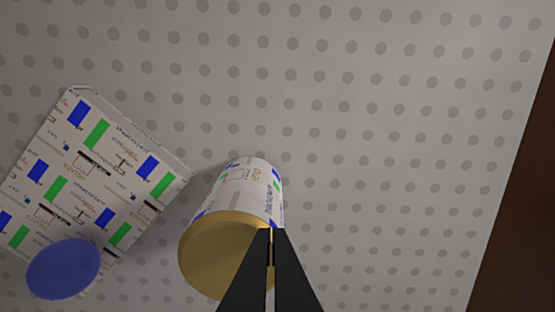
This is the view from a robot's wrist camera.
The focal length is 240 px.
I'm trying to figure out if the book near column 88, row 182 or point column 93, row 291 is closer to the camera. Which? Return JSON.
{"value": "book near column 88, row 182"}
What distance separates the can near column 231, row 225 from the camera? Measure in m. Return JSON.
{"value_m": 0.139}
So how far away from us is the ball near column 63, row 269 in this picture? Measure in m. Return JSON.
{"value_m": 0.211}
